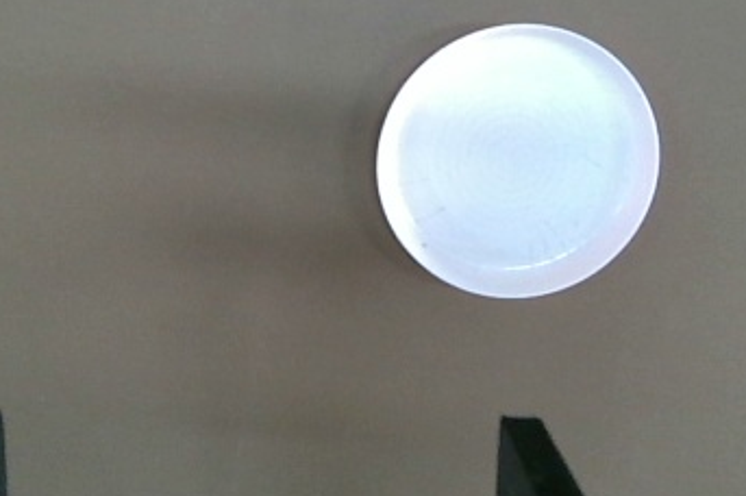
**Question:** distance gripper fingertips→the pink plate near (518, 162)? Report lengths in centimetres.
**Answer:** 43.0

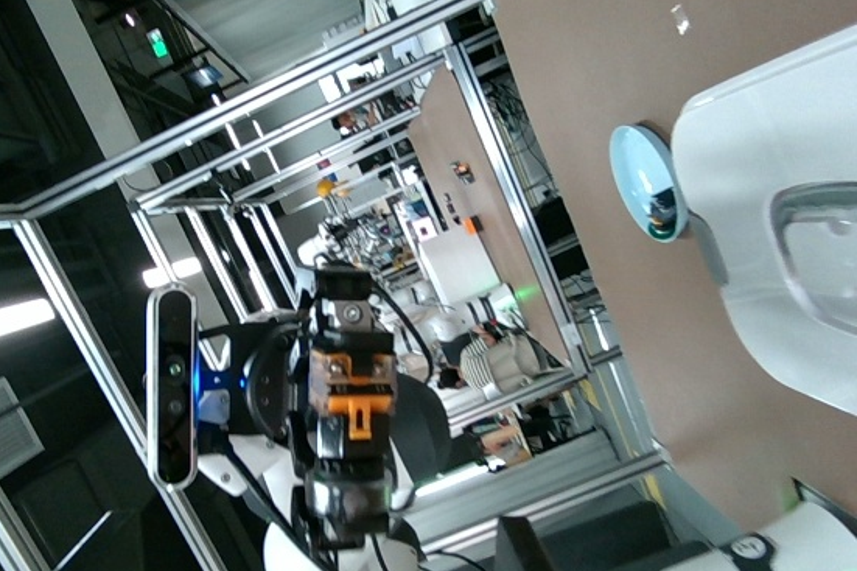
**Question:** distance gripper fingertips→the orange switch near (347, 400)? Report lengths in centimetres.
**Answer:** 7.6

